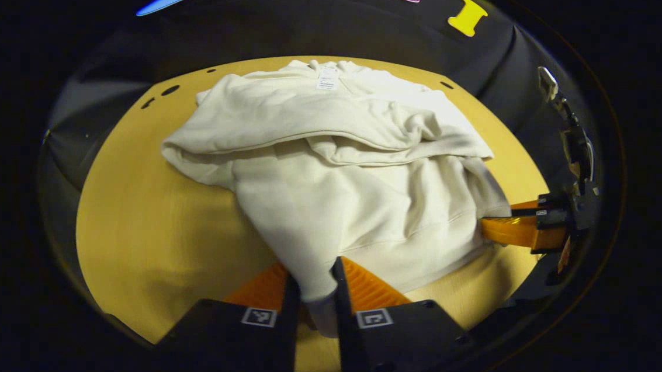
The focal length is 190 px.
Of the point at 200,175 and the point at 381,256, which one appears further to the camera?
the point at 200,175

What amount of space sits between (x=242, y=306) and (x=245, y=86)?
0.32 meters

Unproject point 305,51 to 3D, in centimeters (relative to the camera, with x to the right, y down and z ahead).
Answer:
(-6.5, -43.0, 39.2)

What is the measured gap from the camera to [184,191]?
160mm

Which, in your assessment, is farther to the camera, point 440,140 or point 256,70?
point 256,70

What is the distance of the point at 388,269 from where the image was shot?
0.440 ft

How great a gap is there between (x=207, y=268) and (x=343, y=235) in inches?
4.97

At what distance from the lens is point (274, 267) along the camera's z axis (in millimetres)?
114

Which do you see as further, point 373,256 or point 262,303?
point 373,256

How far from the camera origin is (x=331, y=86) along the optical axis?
30.2cm

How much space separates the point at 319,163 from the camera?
0.609 ft

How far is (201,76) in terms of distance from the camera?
1.071 feet

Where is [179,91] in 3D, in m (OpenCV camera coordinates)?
(-0.363, -0.260, 0.283)

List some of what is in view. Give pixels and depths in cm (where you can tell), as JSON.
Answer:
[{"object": "cream sweatshirt", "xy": [349, 167], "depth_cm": 18.7}, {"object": "round wooden table", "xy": [144, 231]}]

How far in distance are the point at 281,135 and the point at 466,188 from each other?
0.21m

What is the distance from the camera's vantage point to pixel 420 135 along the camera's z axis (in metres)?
0.21

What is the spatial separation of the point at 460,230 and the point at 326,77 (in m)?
0.37

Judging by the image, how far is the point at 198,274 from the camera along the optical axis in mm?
118
